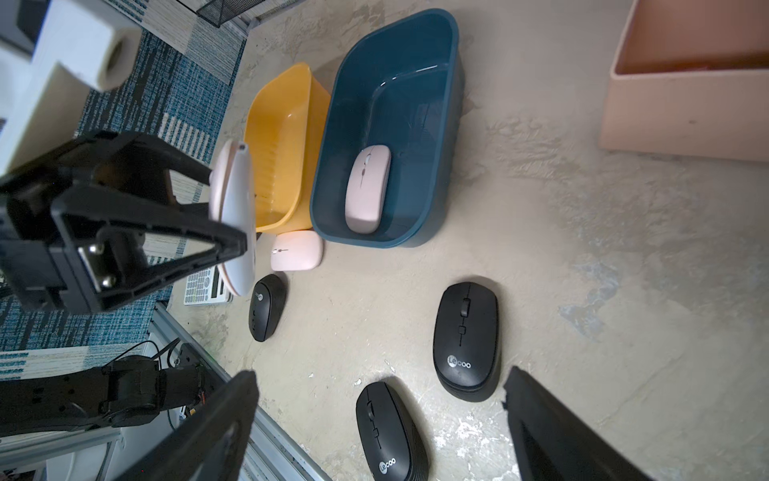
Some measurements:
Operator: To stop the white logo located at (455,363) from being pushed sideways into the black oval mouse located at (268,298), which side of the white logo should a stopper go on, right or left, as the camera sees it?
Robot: Left.
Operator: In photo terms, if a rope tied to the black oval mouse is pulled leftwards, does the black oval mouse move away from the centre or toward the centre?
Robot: Away from the centre.
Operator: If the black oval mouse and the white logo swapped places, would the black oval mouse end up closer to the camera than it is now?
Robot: Yes.
